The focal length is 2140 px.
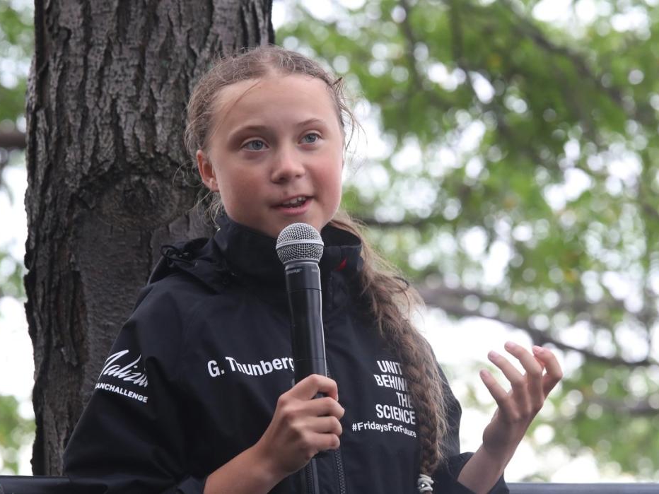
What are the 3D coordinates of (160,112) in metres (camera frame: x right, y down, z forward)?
(-0.48, -0.38, 6.08)

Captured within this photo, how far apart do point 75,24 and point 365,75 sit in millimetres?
9379

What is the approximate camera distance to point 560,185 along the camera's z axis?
1522cm

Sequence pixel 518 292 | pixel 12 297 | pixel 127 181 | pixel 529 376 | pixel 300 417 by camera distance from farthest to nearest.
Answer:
pixel 518 292 > pixel 12 297 > pixel 127 181 > pixel 529 376 > pixel 300 417

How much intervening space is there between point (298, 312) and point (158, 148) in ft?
7.44

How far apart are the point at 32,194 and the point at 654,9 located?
9069 mm

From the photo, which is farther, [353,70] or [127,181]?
[353,70]

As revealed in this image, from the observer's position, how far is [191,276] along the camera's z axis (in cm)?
469

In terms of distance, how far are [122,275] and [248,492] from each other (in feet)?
6.87

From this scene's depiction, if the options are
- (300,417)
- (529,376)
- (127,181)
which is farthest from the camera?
(127,181)

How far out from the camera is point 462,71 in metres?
14.2

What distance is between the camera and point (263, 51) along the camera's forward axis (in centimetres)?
519

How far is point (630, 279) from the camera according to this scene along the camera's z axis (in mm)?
22426

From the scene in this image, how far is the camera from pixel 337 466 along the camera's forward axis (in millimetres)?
4231

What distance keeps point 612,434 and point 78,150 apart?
1917 centimetres

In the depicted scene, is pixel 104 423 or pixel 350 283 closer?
pixel 104 423

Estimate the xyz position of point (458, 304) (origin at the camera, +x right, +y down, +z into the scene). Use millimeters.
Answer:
(1422, 631, 23601)

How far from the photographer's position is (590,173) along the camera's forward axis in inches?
611

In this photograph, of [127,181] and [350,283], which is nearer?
[350,283]

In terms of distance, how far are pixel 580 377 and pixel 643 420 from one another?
13.8 ft

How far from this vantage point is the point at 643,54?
14.1m

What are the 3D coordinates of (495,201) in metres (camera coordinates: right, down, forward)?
(1.30, -0.35, 16.73)

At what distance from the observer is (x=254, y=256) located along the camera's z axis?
458 centimetres
